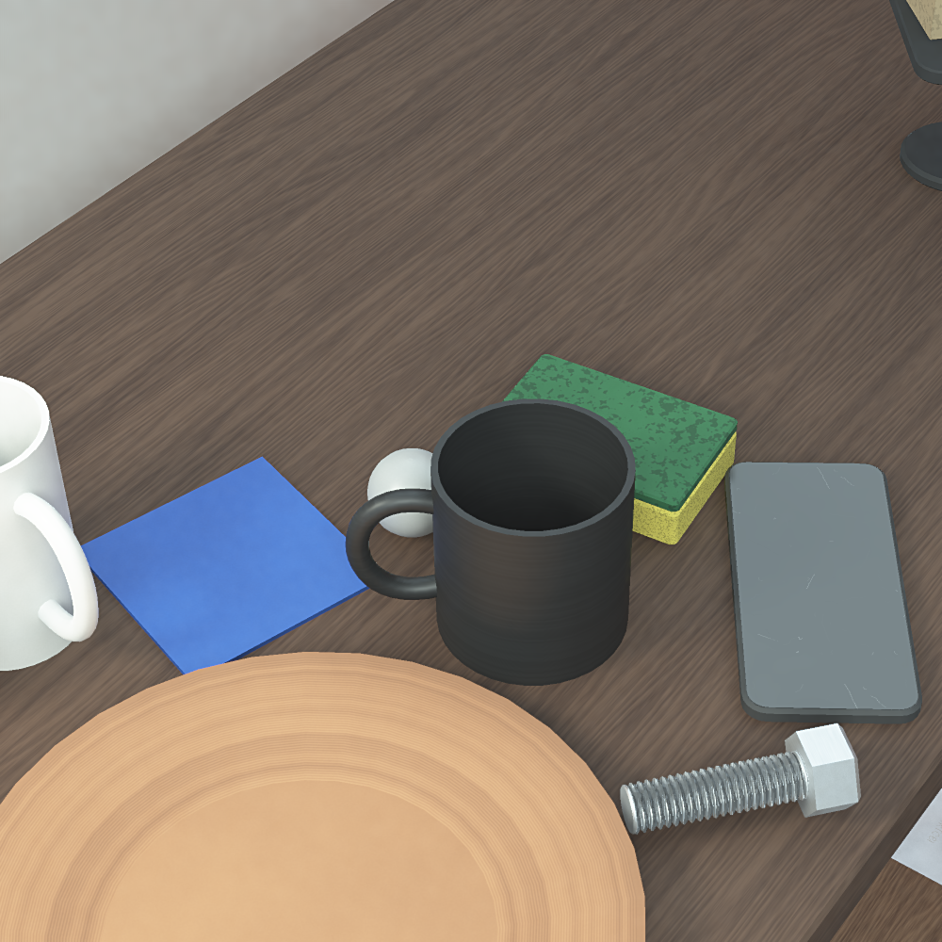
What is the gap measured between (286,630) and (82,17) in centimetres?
52.2

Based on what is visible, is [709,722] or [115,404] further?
[115,404]

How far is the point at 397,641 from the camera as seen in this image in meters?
0.88

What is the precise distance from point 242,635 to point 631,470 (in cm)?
18.5

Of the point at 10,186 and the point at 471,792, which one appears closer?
the point at 471,792

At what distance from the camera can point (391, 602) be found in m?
0.90

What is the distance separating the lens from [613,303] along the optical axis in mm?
1053

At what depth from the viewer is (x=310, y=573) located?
2.986 feet

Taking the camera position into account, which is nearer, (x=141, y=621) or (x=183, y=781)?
(x=183, y=781)

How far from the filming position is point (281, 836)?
31.56 inches

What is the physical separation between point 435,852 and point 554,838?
1.83 inches

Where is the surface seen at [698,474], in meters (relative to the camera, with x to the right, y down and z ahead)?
(0.101, 0.001, 0.917)

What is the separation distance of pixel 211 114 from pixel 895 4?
50.2 centimetres

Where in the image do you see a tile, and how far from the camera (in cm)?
[225,567], 91.4 cm

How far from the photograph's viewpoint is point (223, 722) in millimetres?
833

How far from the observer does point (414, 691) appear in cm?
83.8

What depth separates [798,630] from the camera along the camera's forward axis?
87.2 cm

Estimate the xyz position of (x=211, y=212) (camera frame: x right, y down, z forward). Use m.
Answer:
(-0.141, -0.140, 1.118)
